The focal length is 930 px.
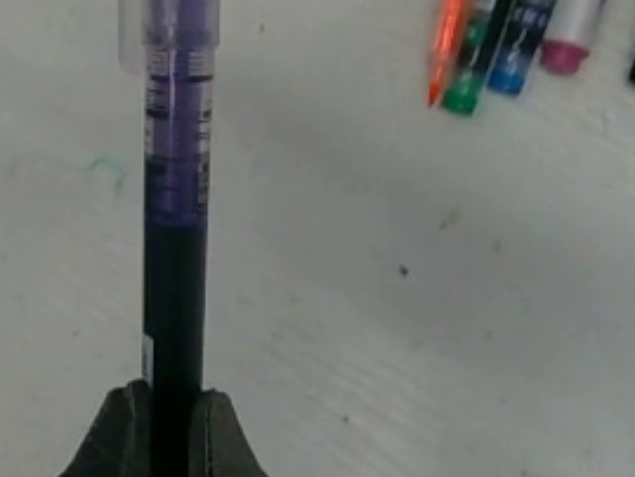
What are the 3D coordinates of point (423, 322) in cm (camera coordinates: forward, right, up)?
(28.1, 3.0, -2.4)

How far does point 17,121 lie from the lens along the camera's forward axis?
0.30m

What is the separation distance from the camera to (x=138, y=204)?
295 mm

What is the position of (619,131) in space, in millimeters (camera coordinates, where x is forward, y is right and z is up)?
(267, 81, 30)

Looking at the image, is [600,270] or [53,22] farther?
[53,22]

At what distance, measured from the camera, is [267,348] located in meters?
0.29

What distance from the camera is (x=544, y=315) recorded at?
10.82 inches

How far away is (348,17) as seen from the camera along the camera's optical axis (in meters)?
0.28

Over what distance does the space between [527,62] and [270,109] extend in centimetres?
7.5

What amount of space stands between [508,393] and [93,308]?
0.13 metres

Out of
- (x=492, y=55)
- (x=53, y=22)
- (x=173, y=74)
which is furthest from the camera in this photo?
(x=53, y=22)

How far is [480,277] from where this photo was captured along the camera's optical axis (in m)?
0.28

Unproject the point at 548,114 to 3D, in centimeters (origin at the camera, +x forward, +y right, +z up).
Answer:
(27.0, 6.3, 3.5)

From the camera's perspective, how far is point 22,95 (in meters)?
0.30

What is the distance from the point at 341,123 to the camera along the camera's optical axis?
0.922ft

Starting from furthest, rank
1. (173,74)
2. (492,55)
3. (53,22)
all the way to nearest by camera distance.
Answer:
1. (53,22)
2. (492,55)
3. (173,74)

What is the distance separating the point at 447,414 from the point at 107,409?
0.17 metres

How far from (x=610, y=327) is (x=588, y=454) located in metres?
0.04

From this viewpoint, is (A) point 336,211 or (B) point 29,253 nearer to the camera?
(A) point 336,211

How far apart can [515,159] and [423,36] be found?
0.144 feet

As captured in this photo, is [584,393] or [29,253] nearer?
[584,393]

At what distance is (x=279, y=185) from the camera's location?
0.939ft

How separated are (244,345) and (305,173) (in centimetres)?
5.7
